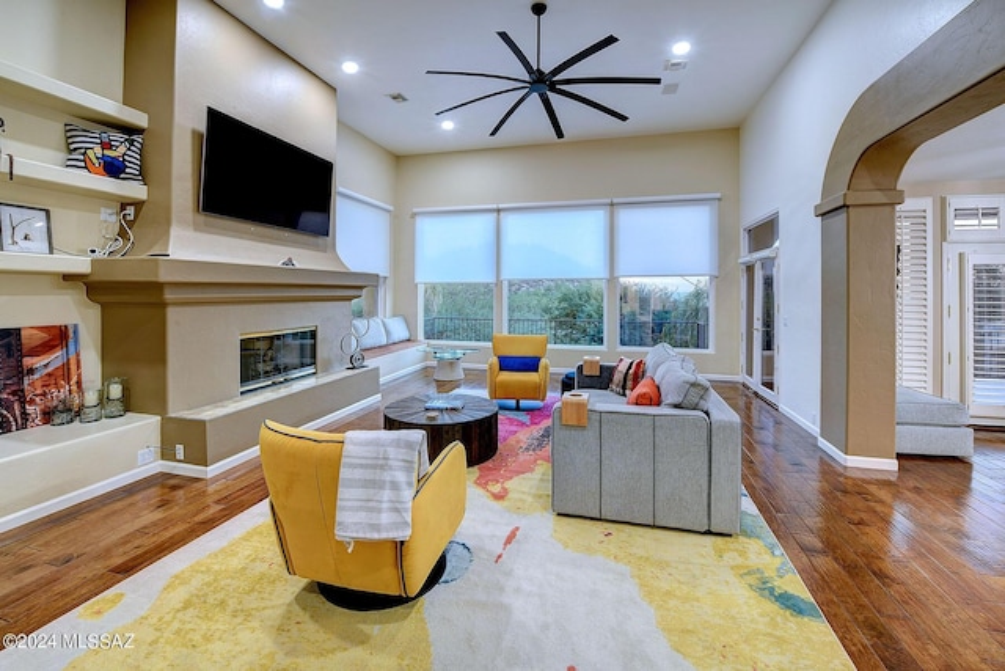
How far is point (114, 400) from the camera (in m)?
3.479
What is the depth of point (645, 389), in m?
3.105
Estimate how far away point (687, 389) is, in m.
2.807
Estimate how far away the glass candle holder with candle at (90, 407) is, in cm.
338.5
